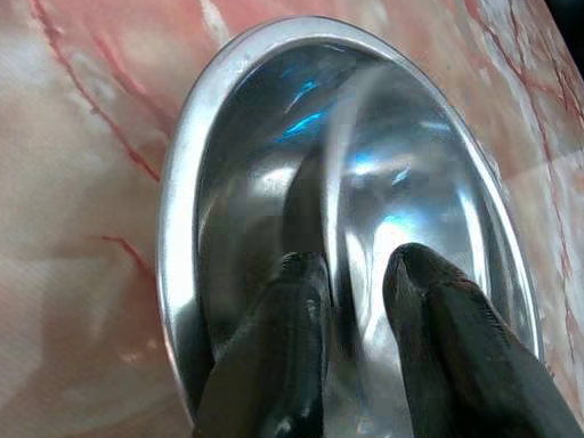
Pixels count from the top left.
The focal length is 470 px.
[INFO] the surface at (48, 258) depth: 11.3 centimetres
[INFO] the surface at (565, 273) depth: 38.0 centimetres
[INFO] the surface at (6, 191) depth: 11.3 centimetres
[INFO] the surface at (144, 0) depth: 16.1 centimetres
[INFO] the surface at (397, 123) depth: 16.7 centimetres
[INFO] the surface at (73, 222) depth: 12.0 centimetres
